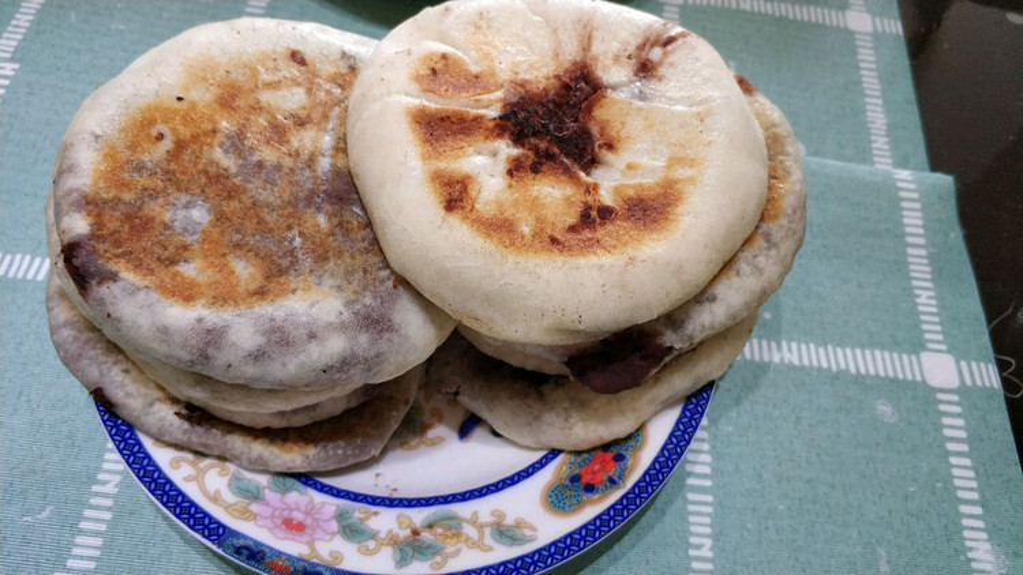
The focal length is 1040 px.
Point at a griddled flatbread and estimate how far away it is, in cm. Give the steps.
Position in the image: (233, 215)
Opposite edges: (135, 63), (345, 384)
Size in the image = √((345 - 135)² + (384 - 63)²) = 384 px
Physical size ≈ 11.0 cm
Distance = focal length · physical size / size in the image = 1040 · 11.0 / 384 = 29.8 cm
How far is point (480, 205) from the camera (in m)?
0.29
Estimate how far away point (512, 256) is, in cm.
28.2
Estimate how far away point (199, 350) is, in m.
0.28
